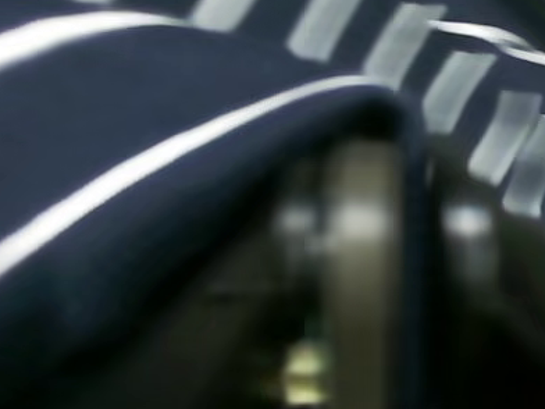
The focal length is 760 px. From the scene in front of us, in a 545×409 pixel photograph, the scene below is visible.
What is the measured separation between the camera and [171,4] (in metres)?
0.185

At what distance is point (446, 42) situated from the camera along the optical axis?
0.774 feet

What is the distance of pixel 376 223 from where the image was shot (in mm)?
93

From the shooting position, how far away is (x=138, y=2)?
180mm

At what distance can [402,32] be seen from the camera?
22.6cm

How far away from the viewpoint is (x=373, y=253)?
92 millimetres

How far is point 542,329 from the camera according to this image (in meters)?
0.074

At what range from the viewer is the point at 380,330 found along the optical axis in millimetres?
93
